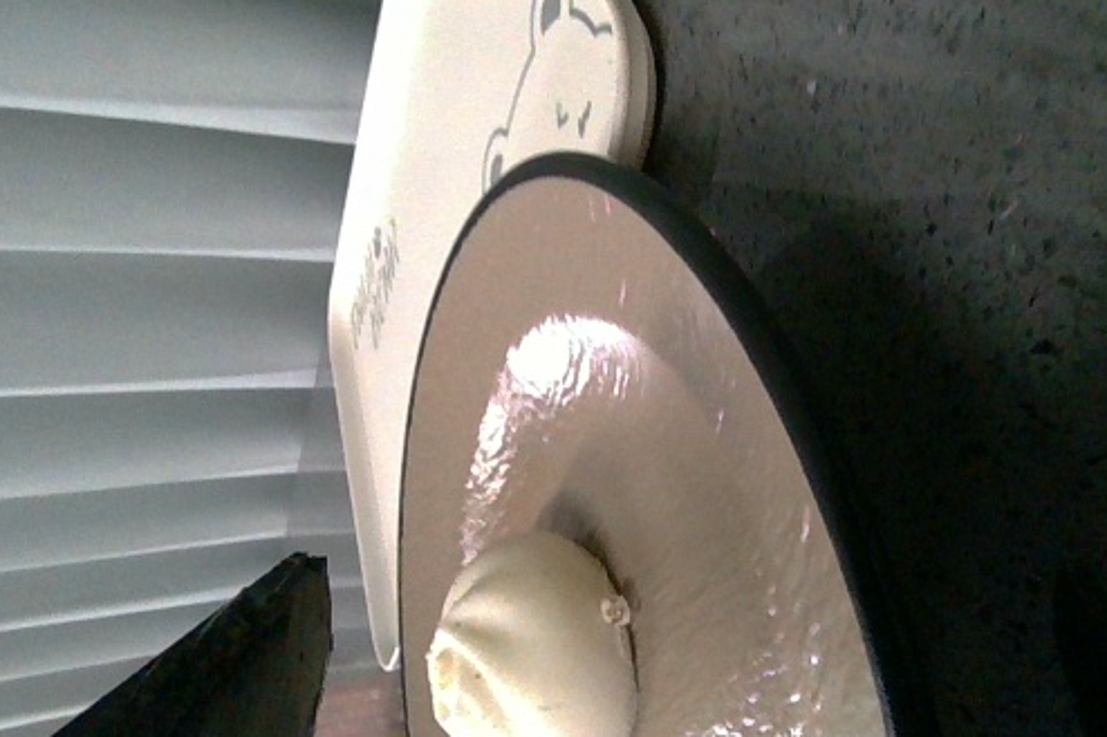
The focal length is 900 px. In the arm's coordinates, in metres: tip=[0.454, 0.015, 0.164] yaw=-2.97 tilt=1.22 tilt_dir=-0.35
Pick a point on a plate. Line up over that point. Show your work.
Plate: pixel (608, 397)
Spot straight below the gripper: (1067, 537)
Offset right in the image ≈ -0.088 m
Offset up in the image ≈ 0.015 m
Image right, in the arm's axes = (cos(yaw), sin(yaw)) = (cos(-2.97), sin(-2.97)) = (-0.985, -0.171)
Image up, in the arm's axes = (-sin(yaw), cos(yaw)) = (0.171, -0.985)
Move = offset right · image right + offset up · image up = -0.088 · (-0.985, -0.171) + 0.015 · (0.171, -0.985) = (0.089, 0.000) m
Target = tip + move = (0.454, 0.015) + (0.089, 0.000) = (0.543, 0.015) m
Length of the move = √(0.089² + 0.000²) = 0.089 m
Lined up before the move (within 0.02 m)? 0.089 ≥ 0.02, so no
